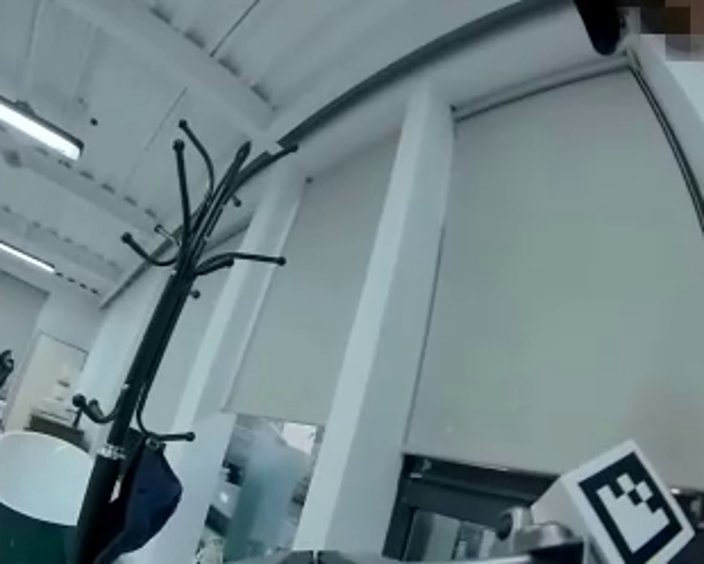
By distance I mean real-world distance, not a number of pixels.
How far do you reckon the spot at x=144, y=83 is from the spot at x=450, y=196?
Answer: 6.9 feet
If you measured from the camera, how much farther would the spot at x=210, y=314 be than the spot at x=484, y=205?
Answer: 3.4 feet
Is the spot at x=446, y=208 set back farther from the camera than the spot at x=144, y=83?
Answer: no
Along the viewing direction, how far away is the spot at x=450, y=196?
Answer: 4.3 feet
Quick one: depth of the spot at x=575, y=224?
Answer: 3.1 feet
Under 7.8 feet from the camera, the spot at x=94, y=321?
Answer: no
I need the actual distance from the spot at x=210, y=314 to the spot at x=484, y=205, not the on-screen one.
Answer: 5.9 feet
